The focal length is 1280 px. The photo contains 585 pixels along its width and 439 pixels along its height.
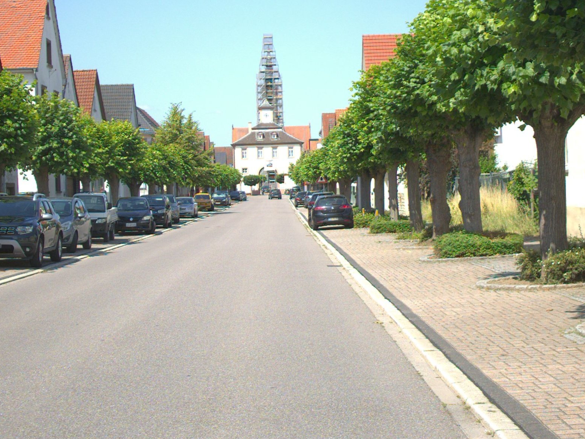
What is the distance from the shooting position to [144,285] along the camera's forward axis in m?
21.1

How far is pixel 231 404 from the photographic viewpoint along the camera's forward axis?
9.02 m

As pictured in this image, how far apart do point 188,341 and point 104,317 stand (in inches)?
122

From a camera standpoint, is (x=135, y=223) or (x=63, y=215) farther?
(x=135, y=223)

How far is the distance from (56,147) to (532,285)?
1012 inches

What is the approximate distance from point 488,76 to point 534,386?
838 cm

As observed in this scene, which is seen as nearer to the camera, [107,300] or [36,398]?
[36,398]

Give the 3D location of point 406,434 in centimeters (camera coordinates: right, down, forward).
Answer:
(72, 135, 812)

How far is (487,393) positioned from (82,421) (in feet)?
10.1

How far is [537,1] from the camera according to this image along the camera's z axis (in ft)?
43.1

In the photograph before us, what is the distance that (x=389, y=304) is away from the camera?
1728 centimetres

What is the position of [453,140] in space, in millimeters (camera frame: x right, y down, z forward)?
(3875, -1881, 30941)

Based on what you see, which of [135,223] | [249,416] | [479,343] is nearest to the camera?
[249,416]

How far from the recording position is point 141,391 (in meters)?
9.57

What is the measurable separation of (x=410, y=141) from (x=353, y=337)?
19208mm

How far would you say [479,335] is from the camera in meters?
13.1

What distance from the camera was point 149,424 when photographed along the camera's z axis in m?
8.20

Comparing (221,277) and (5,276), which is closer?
(221,277)

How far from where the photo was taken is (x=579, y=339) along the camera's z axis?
477 inches

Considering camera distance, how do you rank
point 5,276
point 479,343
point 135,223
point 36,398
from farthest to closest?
point 135,223 > point 5,276 > point 479,343 > point 36,398

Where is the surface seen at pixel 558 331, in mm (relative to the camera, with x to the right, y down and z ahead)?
(2682, 1119, 12952)

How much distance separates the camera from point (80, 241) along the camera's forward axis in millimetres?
36169

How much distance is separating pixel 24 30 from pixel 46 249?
32.8 m
